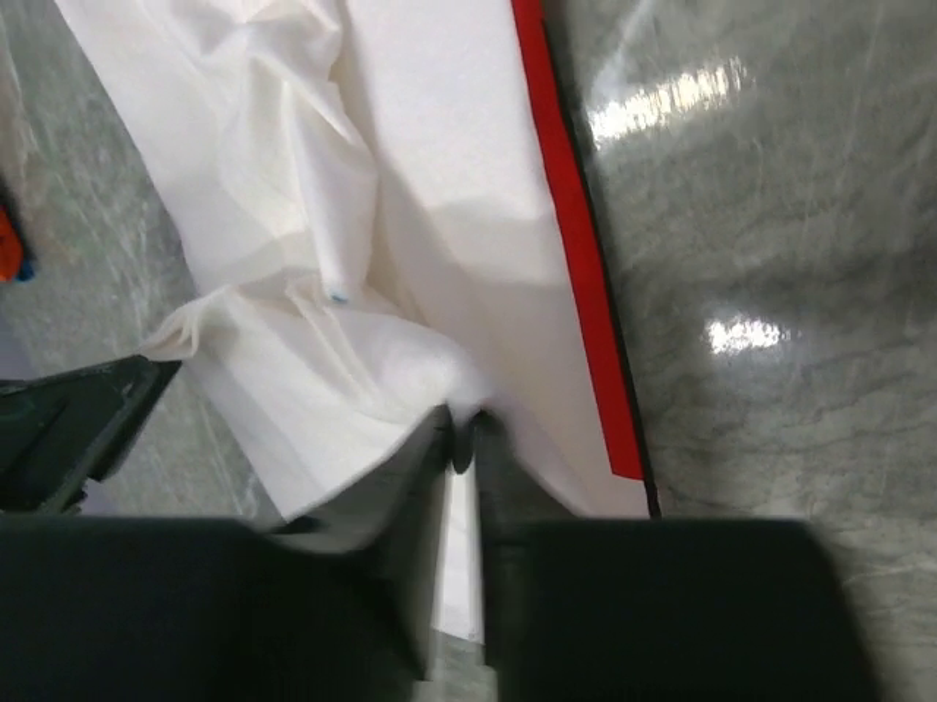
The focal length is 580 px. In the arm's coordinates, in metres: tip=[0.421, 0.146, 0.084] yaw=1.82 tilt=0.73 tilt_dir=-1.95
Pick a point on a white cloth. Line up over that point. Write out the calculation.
White cloth: pixel (340, 152)
Where the gripper would land: (578, 333)
Error right in the image ≈ -0.092 m
Error up in the image ≈ 0.054 m
Image right, in the arm's axes = (cos(yaw), sin(yaw)) = (cos(1.82), sin(1.82)) = (-0.247, 0.969)
Image up, in the arm's axes = (-sin(yaw), cos(yaw)) = (-0.969, -0.247)
Move = error right × image right + error up × image up = -0.092 × (-0.247, 0.969) + 0.054 × (-0.969, -0.247) = (-0.030, -0.102) m
New position = tip + move = (0.421, 0.146) + (-0.030, -0.102) = (0.391, 0.044) m
Distance to move = √((-0.030)² + (-0.102)²) = 0.106 m
Lined up to begin with (within 0.02 m)? 0.106 ≥ 0.02, so no
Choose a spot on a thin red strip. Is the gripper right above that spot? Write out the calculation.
Thin red strip: pixel (583, 259)
Where the gripper would land: (578, 333)
Error right in the image ≈ 0.001 m
Error up in the image ≈ 0.028 m
Image right, in the arm's axes = (cos(yaw), sin(yaw)) = (cos(1.82), sin(1.82)) = (-0.247, 0.969)
Image up, in the arm's axes = (-sin(yaw), cos(yaw)) = (-0.969, -0.247)
Move = error right × image right + error up × image up = 0.001 × (-0.247, 0.969) + 0.028 × (-0.969, -0.247) = (-0.027, -0.006) m
New position = tip + move = (0.421, 0.146) + (-0.027, -0.006) = (0.394, 0.140) m
Distance to move = √((-0.027)² + (-0.006)²) = 0.028 m
Lined up (within 0.02 m)? 0.028 ≥ 0.02, so no
